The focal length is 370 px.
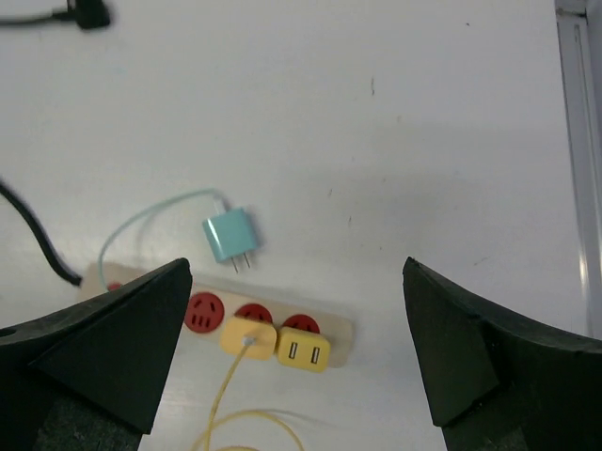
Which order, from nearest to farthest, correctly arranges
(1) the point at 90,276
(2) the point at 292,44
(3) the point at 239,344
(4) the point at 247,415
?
(3) the point at 239,344
(1) the point at 90,276
(4) the point at 247,415
(2) the point at 292,44

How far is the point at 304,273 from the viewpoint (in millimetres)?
379

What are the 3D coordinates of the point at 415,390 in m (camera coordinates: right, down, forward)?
(0.108, 0.169, 0.371)

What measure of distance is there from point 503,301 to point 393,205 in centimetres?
15.9

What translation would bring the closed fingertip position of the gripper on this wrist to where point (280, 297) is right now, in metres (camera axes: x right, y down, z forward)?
(-0.022, 0.056, 0.222)

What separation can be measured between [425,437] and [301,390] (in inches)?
5.27

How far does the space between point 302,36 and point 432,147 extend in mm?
198

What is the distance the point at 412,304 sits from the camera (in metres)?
0.136

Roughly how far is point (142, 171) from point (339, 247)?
21.8cm

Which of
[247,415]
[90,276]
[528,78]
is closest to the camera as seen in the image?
[90,276]

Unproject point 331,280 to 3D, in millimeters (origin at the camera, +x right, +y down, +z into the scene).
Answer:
(24, 59, 381)

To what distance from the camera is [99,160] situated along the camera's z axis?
374mm

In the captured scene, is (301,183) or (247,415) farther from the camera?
(301,183)

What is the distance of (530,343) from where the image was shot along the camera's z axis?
68 millimetres

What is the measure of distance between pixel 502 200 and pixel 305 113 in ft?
0.809

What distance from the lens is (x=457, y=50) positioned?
450mm

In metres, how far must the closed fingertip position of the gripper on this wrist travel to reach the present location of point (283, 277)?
0.230

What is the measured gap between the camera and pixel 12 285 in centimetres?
34.3

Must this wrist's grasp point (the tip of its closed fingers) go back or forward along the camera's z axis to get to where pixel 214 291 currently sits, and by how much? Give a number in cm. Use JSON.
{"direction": "forward", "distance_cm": 18.9}

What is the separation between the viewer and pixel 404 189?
0.409 m

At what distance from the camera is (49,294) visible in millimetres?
346

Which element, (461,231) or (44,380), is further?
(461,231)

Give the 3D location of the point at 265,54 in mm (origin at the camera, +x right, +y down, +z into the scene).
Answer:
(-48, -193, 417)

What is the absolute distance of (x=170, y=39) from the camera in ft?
1.334

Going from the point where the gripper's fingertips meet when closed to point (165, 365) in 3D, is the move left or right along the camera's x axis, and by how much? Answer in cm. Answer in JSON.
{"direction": "left", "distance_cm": 4.3}

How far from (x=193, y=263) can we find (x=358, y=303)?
172mm
